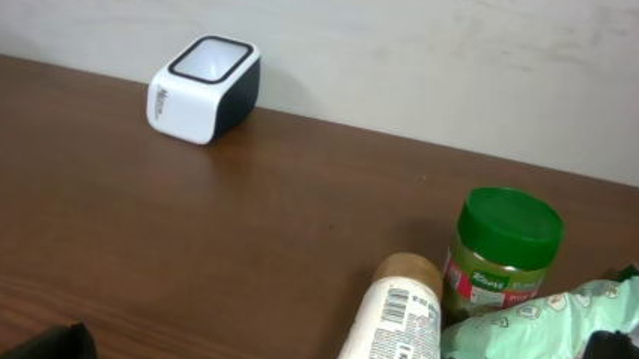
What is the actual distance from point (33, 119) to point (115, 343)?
1.165 feet

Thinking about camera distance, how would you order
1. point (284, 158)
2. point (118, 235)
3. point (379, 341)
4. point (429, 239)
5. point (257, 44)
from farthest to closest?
point (257, 44)
point (284, 158)
point (429, 239)
point (118, 235)
point (379, 341)

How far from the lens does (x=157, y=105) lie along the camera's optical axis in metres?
0.537

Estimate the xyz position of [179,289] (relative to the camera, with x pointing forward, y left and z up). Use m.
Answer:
(0.342, 0.098, -0.077)

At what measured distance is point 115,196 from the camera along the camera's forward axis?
433 mm

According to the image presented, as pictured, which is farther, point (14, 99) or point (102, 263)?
point (14, 99)

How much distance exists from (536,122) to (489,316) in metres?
0.367

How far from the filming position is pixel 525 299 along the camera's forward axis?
0.320 meters

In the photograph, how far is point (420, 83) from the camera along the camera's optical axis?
588 millimetres

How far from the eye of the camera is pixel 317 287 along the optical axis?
360 mm

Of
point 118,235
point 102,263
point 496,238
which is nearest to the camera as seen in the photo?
point 496,238

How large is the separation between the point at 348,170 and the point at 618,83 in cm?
31.6

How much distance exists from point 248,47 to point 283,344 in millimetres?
376

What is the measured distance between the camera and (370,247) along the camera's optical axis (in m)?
0.410

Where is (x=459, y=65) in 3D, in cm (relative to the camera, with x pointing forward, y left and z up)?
(56.6, -16.3, 13.3)

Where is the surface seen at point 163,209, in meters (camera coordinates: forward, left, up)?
(0.423, 0.135, -0.026)

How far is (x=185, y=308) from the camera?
1.074ft

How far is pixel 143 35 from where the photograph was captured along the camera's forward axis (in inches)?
25.51

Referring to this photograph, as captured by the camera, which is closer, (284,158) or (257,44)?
(284,158)

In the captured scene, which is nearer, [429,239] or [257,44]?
[429,239]

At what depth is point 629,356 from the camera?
8.0cm

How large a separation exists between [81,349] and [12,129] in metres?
0.512

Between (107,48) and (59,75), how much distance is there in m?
0.074
